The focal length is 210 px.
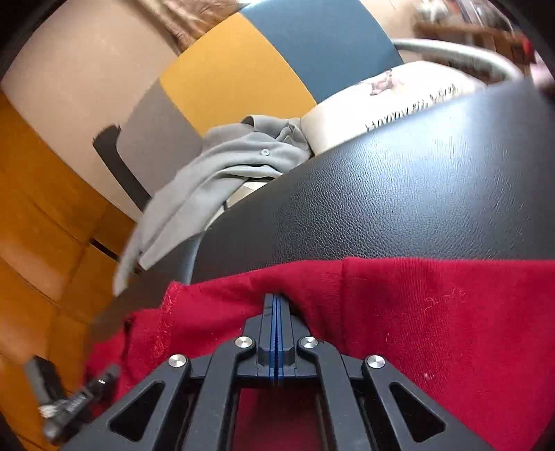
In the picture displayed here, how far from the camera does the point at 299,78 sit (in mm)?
518

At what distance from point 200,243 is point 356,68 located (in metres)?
0.690

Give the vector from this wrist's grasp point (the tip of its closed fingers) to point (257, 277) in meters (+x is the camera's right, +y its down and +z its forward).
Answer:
(-0.013, -0.015, 0.003)

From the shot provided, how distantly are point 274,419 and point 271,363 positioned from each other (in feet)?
0.190

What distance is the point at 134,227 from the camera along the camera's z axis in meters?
1.209

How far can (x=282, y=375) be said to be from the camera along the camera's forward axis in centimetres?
6.9

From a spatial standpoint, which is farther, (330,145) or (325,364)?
(330,145)

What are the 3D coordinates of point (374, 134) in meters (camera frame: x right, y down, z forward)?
(0.096, -0.106, 0.174)

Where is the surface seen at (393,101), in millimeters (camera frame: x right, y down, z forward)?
(235, -283, 312)

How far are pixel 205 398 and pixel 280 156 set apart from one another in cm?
52.8

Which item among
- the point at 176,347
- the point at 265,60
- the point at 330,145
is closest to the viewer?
the point at 176,347

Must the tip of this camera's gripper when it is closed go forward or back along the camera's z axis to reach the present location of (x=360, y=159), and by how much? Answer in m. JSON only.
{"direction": "forward", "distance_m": 0.039}

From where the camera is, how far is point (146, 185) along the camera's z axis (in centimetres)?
80.6

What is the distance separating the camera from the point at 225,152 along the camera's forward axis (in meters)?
0.529

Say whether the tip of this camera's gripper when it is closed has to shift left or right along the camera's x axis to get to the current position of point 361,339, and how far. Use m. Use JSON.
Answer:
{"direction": "right", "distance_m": 0.040}

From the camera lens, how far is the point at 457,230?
9.0cm

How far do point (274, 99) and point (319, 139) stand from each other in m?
0.282

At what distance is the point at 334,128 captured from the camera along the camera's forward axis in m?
0.391

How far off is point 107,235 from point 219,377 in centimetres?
138.5

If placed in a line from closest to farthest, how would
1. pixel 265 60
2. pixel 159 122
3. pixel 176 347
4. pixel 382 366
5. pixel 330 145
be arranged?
1. pixel 382 366
2. pixel 176 347
3. pixel 330 145
4. pixel 265 60
5. pixel 159 122

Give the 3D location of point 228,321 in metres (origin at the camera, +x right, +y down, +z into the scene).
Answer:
(-0.032, 0.051, 0.130)

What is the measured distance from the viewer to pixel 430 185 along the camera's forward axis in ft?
0.376

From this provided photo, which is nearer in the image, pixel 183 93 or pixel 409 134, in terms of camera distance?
pixel 409 134

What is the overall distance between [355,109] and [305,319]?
0.444m

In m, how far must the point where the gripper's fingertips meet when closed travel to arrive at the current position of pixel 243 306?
0.024

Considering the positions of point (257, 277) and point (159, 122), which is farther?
point (159, 122)

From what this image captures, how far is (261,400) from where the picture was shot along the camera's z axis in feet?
0.338
